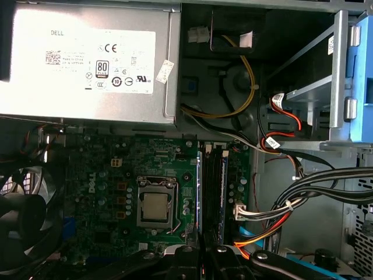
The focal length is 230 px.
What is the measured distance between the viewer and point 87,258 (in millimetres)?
297

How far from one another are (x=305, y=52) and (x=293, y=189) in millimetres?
138

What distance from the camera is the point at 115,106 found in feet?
0.513

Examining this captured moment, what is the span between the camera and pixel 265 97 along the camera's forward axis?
0.983 ft

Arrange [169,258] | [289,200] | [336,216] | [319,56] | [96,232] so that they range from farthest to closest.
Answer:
[336,216], [96,232], [289,200], [319,56], [169,258]

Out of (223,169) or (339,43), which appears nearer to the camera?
(339,43)

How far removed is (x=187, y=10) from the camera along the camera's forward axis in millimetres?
163

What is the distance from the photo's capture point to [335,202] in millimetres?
320

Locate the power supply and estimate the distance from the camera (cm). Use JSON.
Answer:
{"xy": [88, 58], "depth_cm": 15.6}

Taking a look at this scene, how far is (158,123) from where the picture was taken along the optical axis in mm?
157

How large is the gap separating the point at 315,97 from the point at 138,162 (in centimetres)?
21.2

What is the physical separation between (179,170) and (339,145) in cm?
18.3

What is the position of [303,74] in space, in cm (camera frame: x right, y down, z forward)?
(10.6, -6.2, 20.7)

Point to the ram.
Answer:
(199,193)

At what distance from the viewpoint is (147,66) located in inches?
6.14

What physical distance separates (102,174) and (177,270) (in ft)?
0.742

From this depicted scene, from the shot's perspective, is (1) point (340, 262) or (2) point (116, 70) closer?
(2) point (116, 70)

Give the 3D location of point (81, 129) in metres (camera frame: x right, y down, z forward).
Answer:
(-0.138, -0.018, 0.304)

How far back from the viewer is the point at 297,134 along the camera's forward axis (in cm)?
22.3
